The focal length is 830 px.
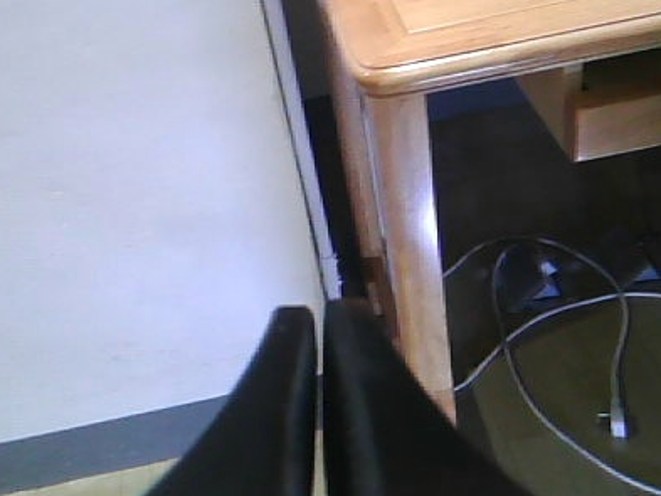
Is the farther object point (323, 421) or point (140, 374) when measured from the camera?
point (140, 374)

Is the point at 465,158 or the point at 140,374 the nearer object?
the point at 140,374

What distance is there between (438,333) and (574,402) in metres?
0.58

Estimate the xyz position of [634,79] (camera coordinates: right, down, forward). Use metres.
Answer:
(0.215, -0.119, 0.585)

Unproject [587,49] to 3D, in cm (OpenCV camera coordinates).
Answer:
(16.8, -13.0, 53.8)

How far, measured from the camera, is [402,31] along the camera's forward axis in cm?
57.0

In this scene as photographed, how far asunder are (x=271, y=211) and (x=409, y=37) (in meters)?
0.44

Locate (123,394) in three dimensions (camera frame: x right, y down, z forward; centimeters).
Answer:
(-27.8, 19.5, 114.5)

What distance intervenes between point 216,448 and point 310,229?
3.070 ft

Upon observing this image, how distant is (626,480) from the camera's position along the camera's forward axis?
1.14m

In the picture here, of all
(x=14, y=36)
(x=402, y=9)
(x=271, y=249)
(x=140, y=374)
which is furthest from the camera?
(x=140, y=374)

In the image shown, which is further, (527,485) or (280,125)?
(527,485)

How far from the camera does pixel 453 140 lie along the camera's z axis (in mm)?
1724

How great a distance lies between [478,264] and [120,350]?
25.66 inches

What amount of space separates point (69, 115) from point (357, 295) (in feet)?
1.91

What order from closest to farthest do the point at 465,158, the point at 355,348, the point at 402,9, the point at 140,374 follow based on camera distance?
the point at 355,348 → the point at 402,9 → the point at 140,374 → the point at 465,158

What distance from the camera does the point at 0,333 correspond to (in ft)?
3.41

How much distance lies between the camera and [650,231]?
4.782 ft

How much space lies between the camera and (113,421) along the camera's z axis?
3.865 feet

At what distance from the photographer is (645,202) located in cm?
151.2

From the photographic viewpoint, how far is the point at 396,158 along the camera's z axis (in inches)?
23.94

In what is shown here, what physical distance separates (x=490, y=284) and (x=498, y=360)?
6.19 inches

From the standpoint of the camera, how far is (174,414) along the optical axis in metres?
1.18
